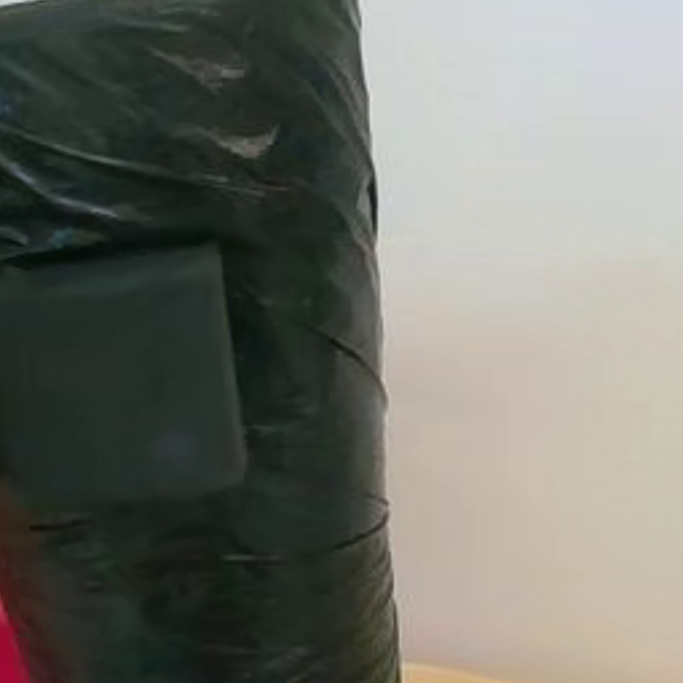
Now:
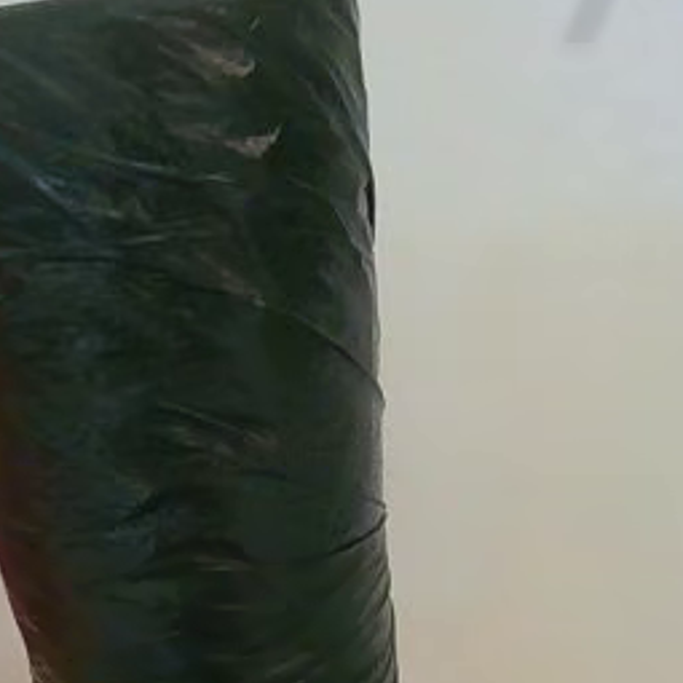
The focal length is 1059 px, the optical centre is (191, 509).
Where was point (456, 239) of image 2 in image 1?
out of view
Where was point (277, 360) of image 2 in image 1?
on the gripper
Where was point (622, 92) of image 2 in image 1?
out of view
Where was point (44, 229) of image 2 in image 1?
on the gripper
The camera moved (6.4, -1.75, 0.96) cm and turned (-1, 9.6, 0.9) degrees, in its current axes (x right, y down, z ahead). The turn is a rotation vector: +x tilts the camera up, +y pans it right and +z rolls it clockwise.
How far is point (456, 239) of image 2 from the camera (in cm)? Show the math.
Same point in image 1: out of view, so can't triangulate
Depth by eye ≈ 26.1 cm
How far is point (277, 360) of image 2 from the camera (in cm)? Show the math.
Same point in image 1: it moves with the camera, so can't triangulate
Depth by eye ≈ 8.8 cm
